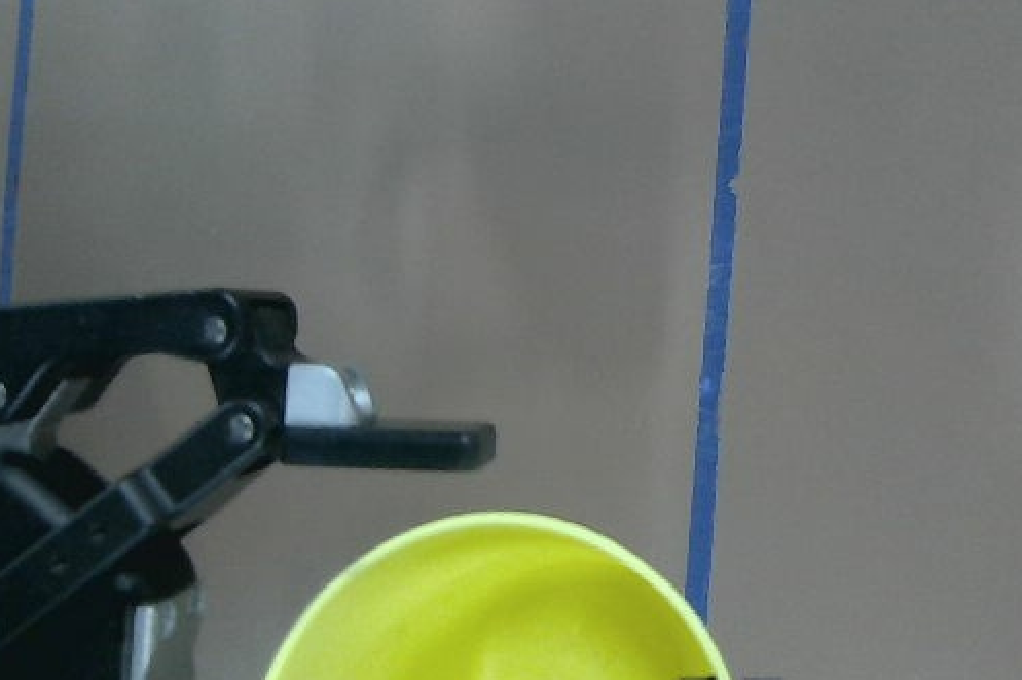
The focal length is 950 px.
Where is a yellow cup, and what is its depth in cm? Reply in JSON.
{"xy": [490, 613], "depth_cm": 20.7}
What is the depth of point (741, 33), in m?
0.385
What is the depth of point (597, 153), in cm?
40.3
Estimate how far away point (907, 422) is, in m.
0.358
